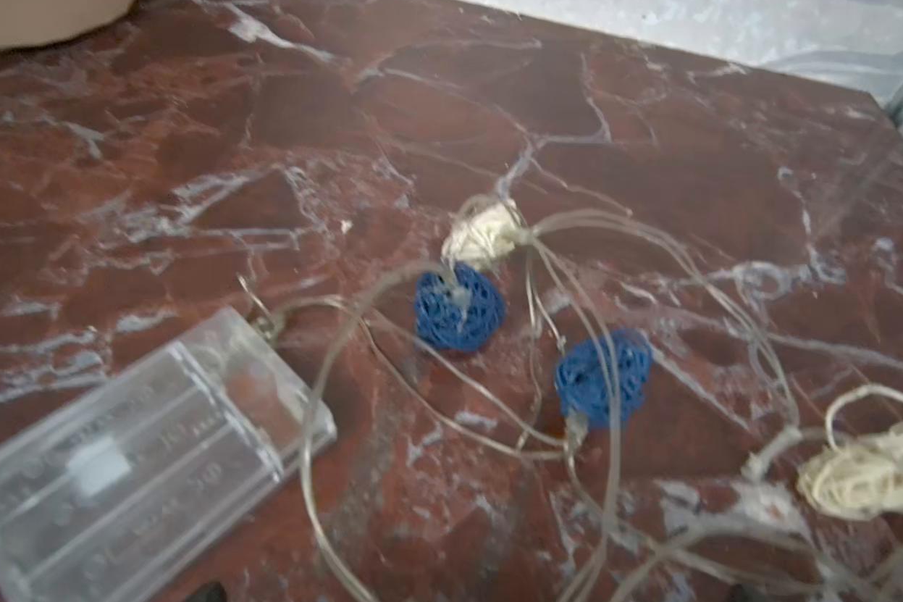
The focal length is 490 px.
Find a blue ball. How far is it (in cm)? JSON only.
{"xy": [460, 314], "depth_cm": 16.9}
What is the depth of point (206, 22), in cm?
28.8
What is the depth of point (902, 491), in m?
0.149
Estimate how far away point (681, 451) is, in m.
0.173
